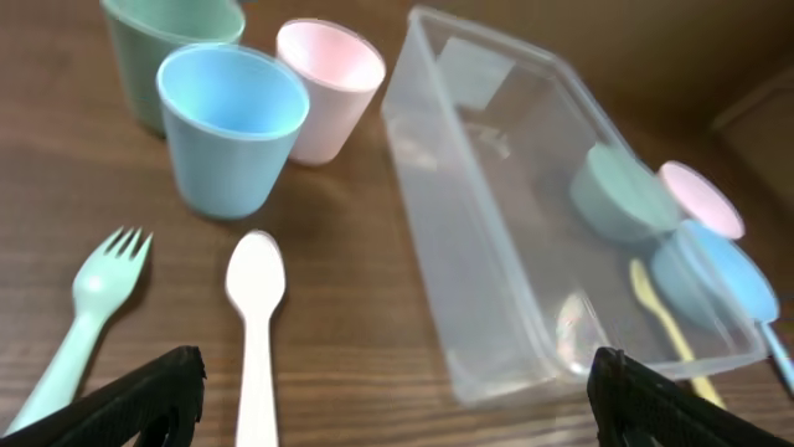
### Which direction in the camera image, left or right, would you advise sending the gripper so it ends up farther from the blue cup at (232, 93)?
right

### In a left-right mirrored copy of the photo, which side of the pink cup at (335, 60) is the green cup at (147, 39) on, left or right?
right

### As seen from the camera, a string stretched from the blue cup at (232, 93) to the gripper would run in which direction, right or left?
right

### Because of the green cup at (147, 39), which side of the frame is the safe lane, right or left?
right

### As the wrist camera sees it, which direction, right or left, takes the gripper away from contact with the pink cup at (335, 60)?
right

